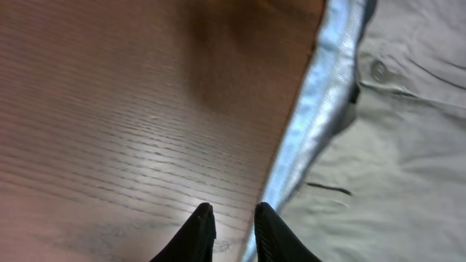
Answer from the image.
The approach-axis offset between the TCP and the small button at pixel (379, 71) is 12.3 cm.
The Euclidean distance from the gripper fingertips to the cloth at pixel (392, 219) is 21.5 cm.
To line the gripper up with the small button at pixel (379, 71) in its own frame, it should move 11.9 cm right and 3.2 cm up.
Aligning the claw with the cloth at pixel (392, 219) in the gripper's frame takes 15.6 cm right and 10.8 cm down.
